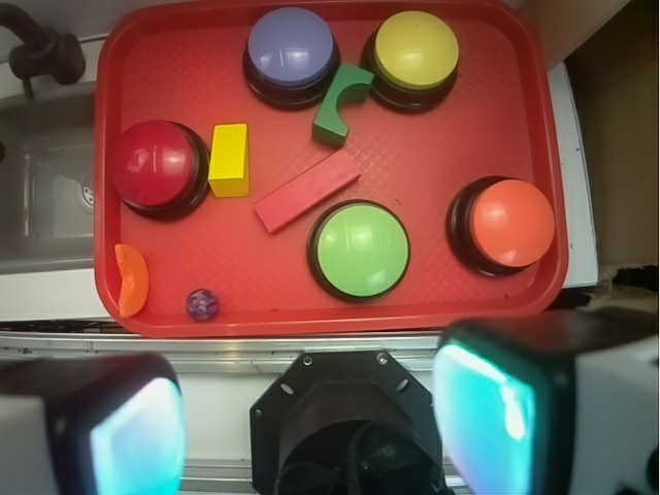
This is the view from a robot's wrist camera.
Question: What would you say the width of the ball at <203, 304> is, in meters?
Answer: 0.026 meters

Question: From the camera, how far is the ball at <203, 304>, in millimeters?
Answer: 276 millimeters

